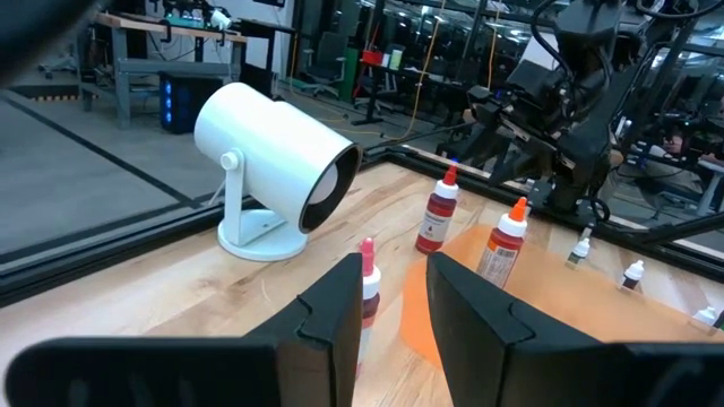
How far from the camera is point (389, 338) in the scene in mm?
334

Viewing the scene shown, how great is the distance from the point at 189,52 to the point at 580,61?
13.640 feet

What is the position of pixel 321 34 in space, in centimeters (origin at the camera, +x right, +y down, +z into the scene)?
(-52.0, -211.0, 445.6)

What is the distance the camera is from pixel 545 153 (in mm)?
438

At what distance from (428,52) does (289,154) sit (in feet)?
13.39

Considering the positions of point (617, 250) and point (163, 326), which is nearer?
point (163, 326)

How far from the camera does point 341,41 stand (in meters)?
4.44

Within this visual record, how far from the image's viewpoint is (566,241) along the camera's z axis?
618 mm

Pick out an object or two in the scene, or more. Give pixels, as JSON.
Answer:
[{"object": "pink-capped bottle", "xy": [367, 296]}]

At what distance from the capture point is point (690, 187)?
2895mm

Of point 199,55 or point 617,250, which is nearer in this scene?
point 617,250

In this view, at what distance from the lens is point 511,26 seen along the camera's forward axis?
11.475 ft

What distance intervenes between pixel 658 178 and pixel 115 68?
469.5 centimetres

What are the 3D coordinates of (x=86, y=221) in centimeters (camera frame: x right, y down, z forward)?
(-140.7, 7.0, 183.5)

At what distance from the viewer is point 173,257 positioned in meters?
0.37

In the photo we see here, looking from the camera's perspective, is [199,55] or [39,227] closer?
[39,227]

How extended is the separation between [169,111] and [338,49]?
7.118 ft

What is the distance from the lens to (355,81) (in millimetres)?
4529
